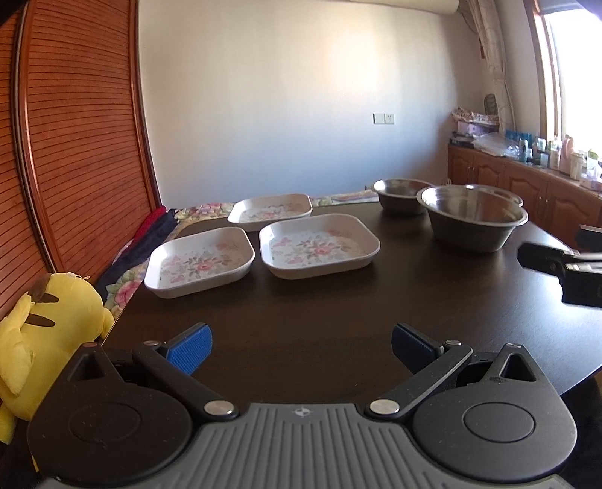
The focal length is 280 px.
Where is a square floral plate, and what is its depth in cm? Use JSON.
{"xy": [329, 243], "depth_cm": 39.7}
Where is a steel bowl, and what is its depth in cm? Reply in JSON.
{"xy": [471, 211], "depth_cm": 40.1}
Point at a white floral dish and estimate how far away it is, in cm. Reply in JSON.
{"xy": [278, 204], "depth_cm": 56.7}
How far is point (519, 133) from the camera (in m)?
1.382
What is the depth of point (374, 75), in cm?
175.0
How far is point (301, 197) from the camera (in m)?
0.557
